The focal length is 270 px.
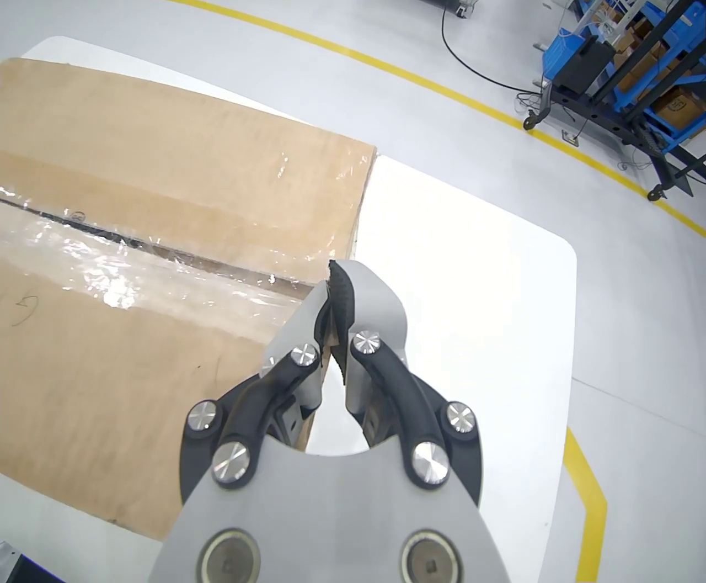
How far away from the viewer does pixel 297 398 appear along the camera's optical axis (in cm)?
8.2

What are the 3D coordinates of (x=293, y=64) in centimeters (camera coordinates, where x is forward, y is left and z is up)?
(145.7, 28.4, 124.9)

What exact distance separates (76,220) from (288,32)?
83.46 inches

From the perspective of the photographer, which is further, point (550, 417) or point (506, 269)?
point (506, 269)

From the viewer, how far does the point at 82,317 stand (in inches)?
4.91

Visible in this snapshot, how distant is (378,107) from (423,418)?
66.74 inches

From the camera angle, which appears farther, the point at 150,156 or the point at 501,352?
the point at 501,352

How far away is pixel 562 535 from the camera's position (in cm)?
74.3

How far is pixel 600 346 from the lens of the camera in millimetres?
1046

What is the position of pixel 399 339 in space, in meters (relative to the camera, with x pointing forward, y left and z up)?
(0.095, -0.020, -0.021)

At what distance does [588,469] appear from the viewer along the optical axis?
83.9cm

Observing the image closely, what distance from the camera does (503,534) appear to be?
0.822 feet

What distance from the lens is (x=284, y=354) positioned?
0.088 meters

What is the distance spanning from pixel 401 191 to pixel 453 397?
284 millimetres

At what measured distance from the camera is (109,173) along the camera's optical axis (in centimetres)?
15.1

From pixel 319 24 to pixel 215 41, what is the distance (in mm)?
728

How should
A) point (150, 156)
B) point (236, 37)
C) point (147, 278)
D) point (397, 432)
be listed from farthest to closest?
point (236, 37) > point (150, 156) > point (147, 278) > point (397, 432)

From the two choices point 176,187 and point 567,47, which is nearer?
point 176,187

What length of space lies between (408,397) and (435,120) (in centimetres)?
175.7

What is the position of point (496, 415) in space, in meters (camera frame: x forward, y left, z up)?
(0.294, -0.179, -0.157)

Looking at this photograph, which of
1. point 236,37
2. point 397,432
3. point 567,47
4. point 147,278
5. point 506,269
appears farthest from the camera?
point 567,47

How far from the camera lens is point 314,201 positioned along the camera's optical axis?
165mm

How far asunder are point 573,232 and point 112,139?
176.3 centimetres
